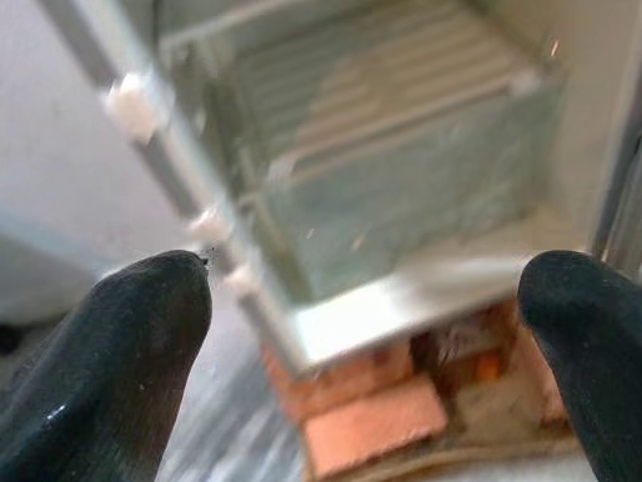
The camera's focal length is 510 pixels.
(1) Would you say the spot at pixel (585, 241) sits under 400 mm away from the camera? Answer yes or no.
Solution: no
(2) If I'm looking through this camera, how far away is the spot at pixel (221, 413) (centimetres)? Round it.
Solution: It's roughly 87 cm from the lens.
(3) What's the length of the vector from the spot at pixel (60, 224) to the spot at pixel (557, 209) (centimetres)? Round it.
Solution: Looks like 81 cm.
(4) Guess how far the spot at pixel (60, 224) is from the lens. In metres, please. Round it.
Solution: Approximately 0.90 m.
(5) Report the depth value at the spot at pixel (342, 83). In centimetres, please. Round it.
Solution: 58 cm, roughly.
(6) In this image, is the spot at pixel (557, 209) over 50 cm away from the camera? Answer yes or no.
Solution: yes
